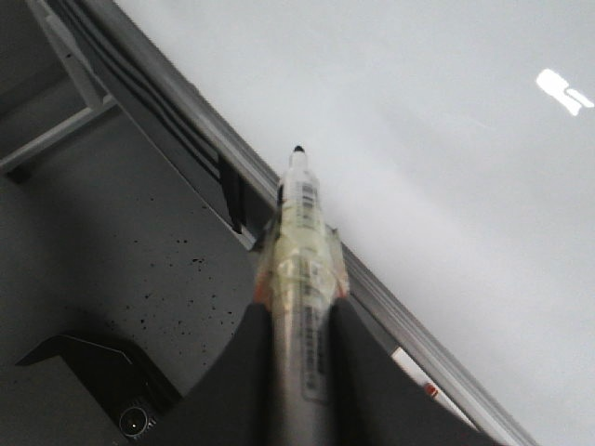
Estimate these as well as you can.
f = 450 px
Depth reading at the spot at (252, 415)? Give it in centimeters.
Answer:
I'd estimate 7.0 cm.
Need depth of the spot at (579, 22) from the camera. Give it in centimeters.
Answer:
Maybe 18.5 cm.
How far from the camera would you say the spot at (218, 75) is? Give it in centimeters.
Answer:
About 30.1 cm.
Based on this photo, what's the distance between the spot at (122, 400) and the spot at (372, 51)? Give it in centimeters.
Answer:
approx 84.7 cm
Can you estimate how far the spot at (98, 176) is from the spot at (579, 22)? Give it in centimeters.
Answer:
117.0 cm
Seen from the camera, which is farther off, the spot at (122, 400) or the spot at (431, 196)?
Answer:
Farther: the spot at (122, 400)
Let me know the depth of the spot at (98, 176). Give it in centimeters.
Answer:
It's 116.9 cm away.
